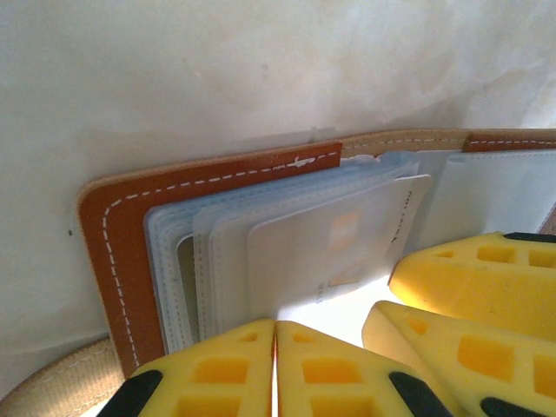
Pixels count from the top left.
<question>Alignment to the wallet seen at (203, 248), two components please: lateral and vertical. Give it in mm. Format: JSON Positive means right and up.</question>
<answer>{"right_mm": -15, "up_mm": 35}</answer>
